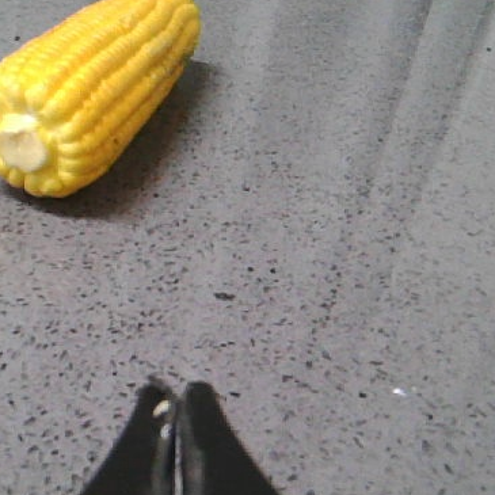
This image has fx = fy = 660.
the corn at (x=61, y=106) from gripper fingertips (cm): 12.2
